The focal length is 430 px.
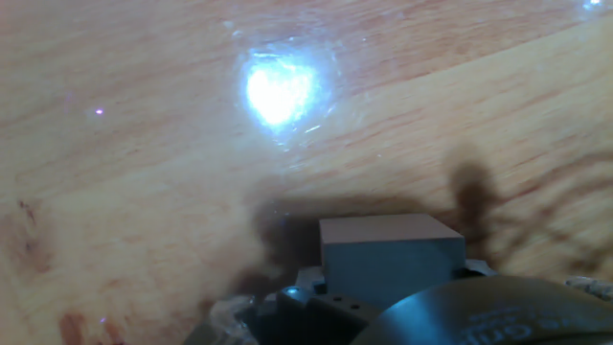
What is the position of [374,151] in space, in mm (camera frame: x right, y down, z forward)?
(36, -13, 249)

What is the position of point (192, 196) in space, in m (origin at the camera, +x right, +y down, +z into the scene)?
(-0.067, 0.012, 0.243)

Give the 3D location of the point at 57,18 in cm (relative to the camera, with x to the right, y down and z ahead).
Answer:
(-13.7, -8.4, 23.3)

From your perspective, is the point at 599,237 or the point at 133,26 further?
the point at 599,237

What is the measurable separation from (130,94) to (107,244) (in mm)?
84

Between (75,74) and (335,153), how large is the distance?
0.486 feet

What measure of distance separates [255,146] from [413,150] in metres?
0.09

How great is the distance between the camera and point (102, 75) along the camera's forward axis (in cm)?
23.6

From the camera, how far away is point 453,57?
0.25 metres

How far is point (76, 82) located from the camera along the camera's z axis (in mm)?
236

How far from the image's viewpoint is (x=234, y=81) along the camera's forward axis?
241mm

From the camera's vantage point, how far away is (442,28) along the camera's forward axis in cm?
24.7

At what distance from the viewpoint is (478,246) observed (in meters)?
0.26

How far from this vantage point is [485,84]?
250mm

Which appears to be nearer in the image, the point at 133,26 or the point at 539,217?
the point at 133,26

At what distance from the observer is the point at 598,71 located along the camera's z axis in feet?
0.83

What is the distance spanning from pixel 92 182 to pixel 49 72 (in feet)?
0.21

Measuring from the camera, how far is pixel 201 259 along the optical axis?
246 mm

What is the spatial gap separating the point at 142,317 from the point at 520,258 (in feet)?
0.73

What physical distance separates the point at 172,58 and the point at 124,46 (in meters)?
0.03
